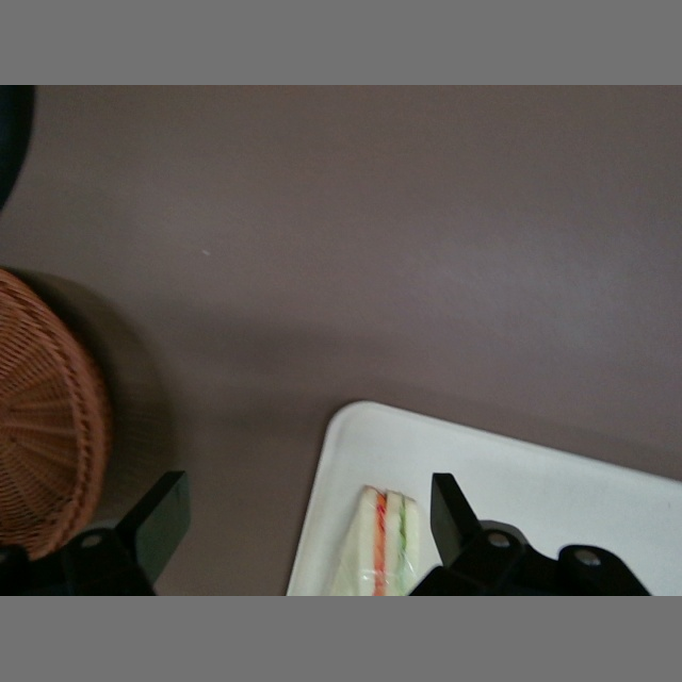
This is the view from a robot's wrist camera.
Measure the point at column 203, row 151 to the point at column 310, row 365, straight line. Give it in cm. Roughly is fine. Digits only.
20

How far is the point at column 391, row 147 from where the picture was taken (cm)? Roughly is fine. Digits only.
33

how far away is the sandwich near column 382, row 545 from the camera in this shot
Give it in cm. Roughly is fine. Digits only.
35

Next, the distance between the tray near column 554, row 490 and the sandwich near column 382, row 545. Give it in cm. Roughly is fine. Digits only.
15

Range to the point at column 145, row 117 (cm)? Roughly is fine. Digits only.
34

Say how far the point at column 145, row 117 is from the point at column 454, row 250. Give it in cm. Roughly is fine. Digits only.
28

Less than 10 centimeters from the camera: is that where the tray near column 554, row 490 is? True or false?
false

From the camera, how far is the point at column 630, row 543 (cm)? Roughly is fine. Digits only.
34

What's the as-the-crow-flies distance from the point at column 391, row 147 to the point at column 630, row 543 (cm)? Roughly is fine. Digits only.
38

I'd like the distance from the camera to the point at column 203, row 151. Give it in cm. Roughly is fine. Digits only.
34

